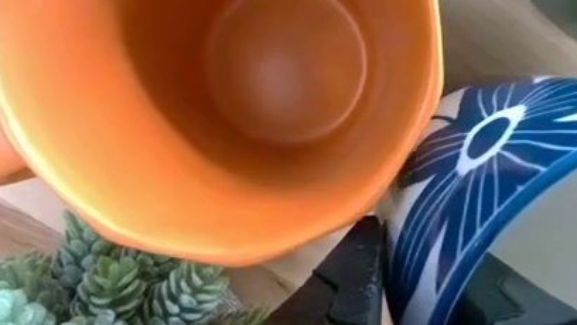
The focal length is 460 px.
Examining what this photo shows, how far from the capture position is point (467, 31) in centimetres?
17.0

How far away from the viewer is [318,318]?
0.06 meters

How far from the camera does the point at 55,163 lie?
9.9cm

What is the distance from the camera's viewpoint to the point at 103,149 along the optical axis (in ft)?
0.37

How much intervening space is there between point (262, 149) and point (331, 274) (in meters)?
0.10

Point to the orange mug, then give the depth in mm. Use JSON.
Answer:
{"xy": [208, 60], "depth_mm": 176}

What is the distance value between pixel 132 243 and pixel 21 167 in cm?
3.8

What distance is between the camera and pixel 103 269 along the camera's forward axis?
0.487 feet

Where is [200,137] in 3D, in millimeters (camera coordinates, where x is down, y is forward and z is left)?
(-8, 151, 27)

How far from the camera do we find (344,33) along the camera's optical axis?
17.0cm

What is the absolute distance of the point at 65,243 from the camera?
16.7 cm

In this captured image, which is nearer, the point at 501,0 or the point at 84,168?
the point at 84,168

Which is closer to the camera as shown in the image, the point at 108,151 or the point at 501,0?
the point at 108,151

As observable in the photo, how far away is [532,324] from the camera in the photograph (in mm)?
55

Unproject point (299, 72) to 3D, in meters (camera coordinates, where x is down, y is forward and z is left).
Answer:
(-0.035, 0.179, -0.005)

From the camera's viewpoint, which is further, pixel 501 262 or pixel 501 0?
pixel 501 0

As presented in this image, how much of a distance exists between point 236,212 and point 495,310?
0.07 meters

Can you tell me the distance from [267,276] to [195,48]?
0.13m
